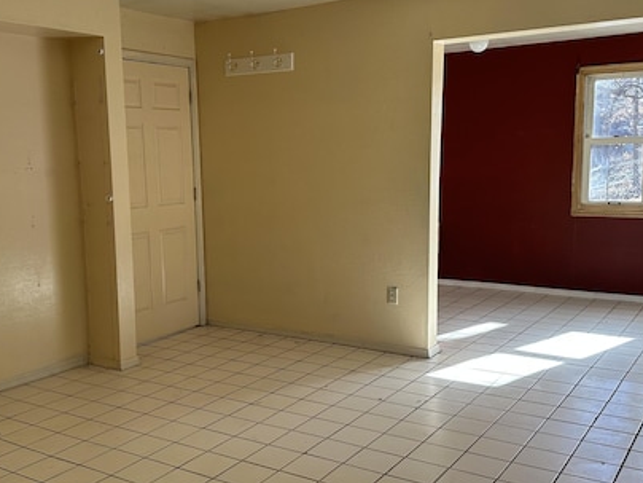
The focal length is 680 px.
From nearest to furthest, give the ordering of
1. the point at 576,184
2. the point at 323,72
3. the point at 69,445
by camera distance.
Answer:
the point at 69,445 → the point at 323,72 → the point at 576,184

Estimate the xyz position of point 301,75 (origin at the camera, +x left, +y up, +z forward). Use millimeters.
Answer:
(145, 1162, 4854)

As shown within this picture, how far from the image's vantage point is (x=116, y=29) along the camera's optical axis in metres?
4.25

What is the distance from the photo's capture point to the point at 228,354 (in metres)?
4.71

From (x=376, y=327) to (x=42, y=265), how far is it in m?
2.25

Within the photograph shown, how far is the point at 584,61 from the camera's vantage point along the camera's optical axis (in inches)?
246

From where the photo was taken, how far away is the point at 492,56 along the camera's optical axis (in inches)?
264

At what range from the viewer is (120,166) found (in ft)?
14.1

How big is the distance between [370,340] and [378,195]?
1.01 metres

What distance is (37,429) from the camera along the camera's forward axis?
3.39 metres

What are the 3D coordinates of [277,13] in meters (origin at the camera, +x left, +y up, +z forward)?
(0.31, 1.61, 4.89)

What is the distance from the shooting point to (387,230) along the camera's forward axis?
183 inches

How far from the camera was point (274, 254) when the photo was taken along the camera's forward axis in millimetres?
5144

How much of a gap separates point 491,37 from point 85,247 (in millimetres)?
2868

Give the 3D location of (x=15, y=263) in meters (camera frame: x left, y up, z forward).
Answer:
(1.85, -0.13, 4.03)

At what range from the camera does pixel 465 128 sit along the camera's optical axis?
6.94 metres

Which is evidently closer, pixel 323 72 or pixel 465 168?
pixel 323 72

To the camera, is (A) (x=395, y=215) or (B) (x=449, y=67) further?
(B) (x=449, y=67)

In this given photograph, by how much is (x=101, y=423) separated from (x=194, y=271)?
6.78 ft

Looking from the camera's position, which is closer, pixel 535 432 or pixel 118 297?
pixel 535 432

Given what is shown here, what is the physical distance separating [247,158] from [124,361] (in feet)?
5.80

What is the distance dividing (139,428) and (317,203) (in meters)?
2.13

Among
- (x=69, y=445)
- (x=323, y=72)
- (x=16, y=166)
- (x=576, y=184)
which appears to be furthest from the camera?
(x=576, y=184)
